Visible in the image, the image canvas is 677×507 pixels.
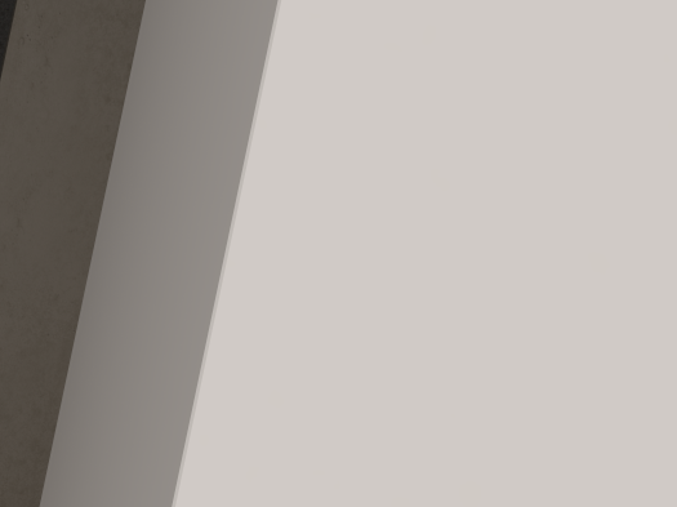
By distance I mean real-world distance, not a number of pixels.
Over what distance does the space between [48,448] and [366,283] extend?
3.09m

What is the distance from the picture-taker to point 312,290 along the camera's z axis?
2.02 ft

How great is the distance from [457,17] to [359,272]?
151 mm

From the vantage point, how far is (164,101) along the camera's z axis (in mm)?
908

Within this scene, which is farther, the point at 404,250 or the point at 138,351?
the point at 138,351

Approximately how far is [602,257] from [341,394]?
0.18m

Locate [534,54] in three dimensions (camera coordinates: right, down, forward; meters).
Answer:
(0.11, -0.11, 0.65)

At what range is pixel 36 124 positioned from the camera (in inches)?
135

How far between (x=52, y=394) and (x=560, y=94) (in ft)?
10.1

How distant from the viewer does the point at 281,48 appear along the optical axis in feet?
1.97

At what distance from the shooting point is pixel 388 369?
63 centimetres

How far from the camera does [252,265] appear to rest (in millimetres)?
604

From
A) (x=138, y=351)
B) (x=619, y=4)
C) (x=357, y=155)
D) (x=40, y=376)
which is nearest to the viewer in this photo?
(x=357, y=155)

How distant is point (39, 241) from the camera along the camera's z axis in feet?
11.4

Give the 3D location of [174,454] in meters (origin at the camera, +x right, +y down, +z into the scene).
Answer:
(-0.09, 0.11, 0.62)

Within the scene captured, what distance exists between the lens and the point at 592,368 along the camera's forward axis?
67 centimetres

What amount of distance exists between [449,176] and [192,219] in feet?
0.55

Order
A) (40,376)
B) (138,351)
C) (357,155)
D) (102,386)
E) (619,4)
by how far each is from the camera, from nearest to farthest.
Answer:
(357,155) < (619,4) < (138,351) < (102,386) < (40,376)

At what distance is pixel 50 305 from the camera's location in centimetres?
349

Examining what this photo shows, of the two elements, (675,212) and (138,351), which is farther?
(138,351)

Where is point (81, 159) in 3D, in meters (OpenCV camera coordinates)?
(-0.78, -0.29, 3.49)

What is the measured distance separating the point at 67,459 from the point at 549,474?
0.52 meters

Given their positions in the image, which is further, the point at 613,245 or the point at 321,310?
the point at 613,245
